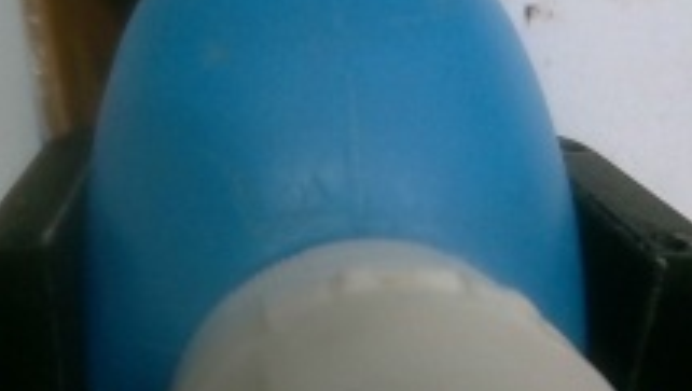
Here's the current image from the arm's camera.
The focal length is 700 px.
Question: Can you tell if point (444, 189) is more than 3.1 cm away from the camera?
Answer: Yep

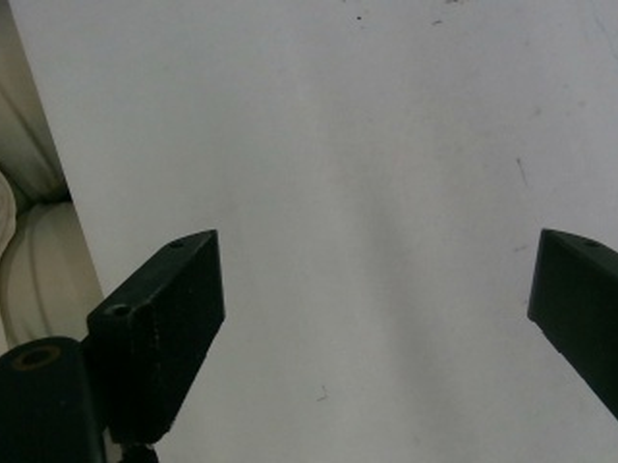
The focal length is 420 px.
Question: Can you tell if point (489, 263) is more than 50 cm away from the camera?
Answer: Nope

